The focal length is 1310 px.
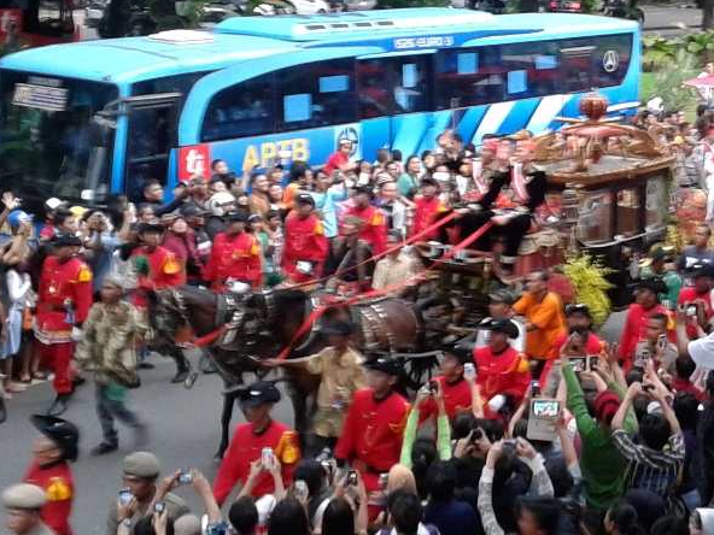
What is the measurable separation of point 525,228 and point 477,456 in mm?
4023

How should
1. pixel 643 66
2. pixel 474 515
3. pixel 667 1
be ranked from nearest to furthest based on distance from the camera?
pixel 474 515 < pixel 643 66 < pixel 667 1

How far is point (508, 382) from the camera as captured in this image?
27.6 feet

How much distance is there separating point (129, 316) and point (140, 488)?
3.08 metres

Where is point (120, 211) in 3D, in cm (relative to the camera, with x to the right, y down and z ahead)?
(-228, -54, 1257)

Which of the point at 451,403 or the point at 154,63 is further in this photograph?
the point at 154,63

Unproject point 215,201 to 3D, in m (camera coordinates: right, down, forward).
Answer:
(-1.42, -0.66, 13.08)

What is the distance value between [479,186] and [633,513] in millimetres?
8054

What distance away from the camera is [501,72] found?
63.1ft

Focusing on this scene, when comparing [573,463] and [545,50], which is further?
[545,50]

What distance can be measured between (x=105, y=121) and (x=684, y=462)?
8.68 m

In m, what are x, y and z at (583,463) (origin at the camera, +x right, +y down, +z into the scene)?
(1.21, 1.05, 7.00)

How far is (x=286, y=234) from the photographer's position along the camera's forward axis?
12.4 m

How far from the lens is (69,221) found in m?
11.7

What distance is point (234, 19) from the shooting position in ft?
57.8

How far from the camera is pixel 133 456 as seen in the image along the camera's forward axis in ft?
21.6

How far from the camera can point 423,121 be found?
1808cm

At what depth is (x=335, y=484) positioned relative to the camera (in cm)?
630

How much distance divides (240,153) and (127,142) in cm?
180

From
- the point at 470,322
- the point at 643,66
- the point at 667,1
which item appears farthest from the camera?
the point at 667,1

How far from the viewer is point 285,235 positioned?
1246 cm

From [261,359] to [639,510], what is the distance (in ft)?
11.8

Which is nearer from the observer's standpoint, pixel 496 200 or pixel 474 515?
pixel 474 515
